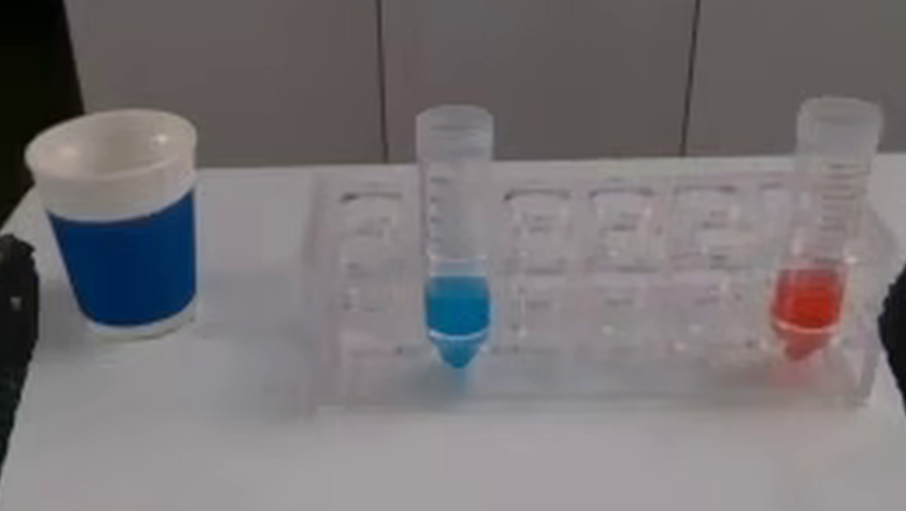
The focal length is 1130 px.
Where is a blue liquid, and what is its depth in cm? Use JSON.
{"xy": [456, 302], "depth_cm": 47.6}
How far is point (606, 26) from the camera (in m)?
1.42
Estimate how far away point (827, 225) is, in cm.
44.5
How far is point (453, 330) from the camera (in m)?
0.48
